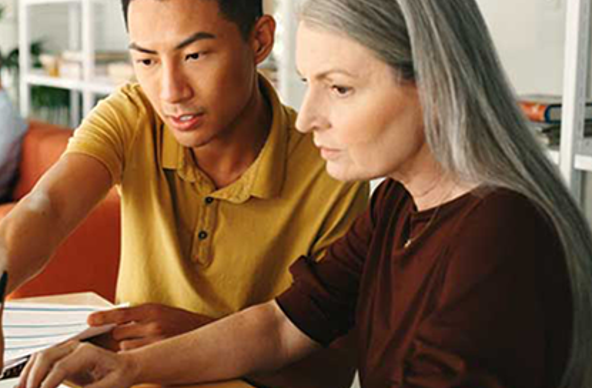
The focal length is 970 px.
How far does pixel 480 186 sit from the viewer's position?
890mm

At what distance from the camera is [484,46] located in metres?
0.87

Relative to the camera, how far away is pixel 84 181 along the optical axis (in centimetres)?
128

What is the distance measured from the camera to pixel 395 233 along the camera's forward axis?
103cm

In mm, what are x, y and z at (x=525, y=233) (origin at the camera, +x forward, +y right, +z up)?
(841, 197, -34)

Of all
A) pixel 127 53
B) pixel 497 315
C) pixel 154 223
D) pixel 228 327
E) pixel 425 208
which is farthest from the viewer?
pixel 127 53

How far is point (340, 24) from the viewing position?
34.4 inches

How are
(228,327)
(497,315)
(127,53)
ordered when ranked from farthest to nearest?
(127,53) → (228,327) → (497,315)

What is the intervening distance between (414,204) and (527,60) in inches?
54.0

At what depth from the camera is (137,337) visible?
3.88 ft

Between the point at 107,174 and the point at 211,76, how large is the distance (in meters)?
0.22

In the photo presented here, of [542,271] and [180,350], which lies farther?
[180,350]

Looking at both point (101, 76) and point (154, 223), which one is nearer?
point (154, 223)

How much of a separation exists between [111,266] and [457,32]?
4.53ft

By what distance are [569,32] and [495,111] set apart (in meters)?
0.74

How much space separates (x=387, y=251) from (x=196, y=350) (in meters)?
0.25

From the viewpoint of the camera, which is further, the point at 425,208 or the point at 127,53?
the point at 127,53

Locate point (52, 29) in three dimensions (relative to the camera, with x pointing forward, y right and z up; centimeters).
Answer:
(762, -194, 131)

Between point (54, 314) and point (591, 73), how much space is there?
90 cm

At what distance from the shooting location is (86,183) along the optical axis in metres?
1.28

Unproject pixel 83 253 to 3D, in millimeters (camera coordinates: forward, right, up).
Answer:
(2073, -458, -128)

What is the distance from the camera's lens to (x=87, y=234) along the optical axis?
2077mm

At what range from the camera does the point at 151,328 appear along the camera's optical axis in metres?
1.19
